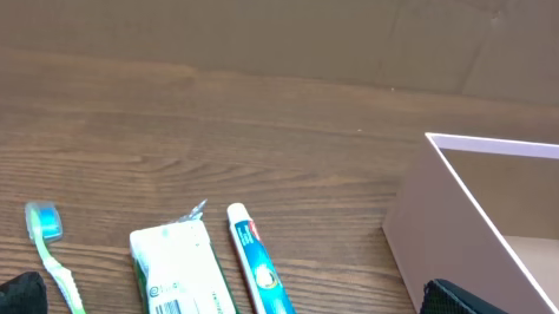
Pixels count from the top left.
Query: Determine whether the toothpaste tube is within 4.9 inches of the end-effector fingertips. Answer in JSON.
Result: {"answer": false}
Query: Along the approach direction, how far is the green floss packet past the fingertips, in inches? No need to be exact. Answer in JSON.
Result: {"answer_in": 4}
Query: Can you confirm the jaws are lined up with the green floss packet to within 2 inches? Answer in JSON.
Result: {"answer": false}
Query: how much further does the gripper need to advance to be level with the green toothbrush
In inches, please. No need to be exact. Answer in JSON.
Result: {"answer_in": 5}
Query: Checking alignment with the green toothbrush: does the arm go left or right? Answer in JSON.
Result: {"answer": "left"}
